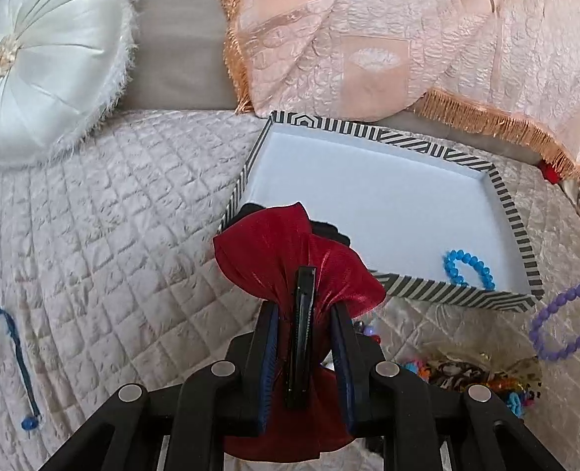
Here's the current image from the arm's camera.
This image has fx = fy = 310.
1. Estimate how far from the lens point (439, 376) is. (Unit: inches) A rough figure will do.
8in
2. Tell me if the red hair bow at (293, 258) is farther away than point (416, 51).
No
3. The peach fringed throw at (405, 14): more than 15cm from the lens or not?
Yes
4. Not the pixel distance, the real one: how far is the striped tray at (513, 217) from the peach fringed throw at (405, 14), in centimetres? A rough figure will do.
32cm
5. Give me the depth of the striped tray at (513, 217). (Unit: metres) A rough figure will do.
0.31m
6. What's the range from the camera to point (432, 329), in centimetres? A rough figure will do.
24cm
